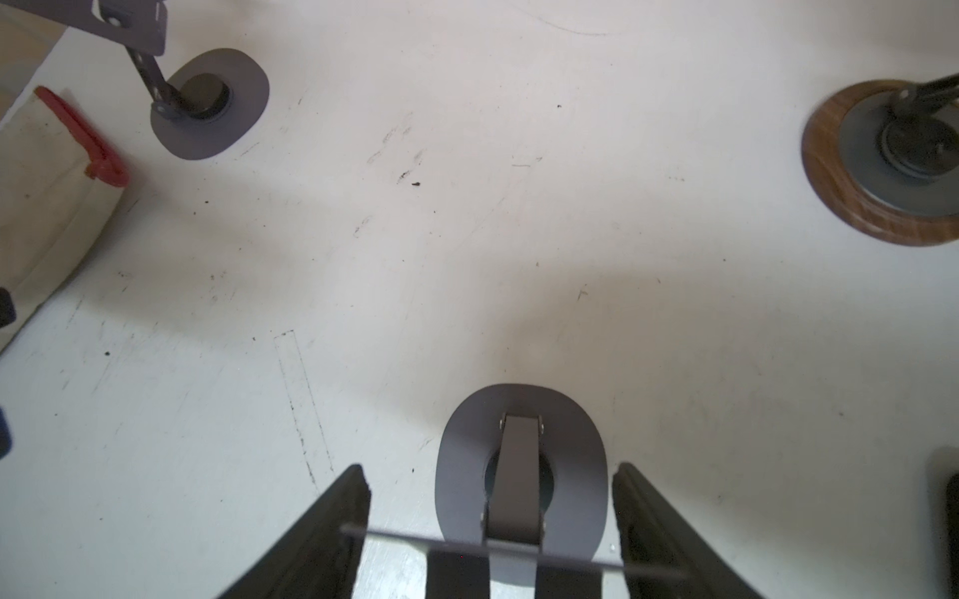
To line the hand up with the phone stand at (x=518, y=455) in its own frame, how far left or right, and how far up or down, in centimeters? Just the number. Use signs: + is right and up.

(+1.3, -3.5)

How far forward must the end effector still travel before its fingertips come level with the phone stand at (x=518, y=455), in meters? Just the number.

0.036

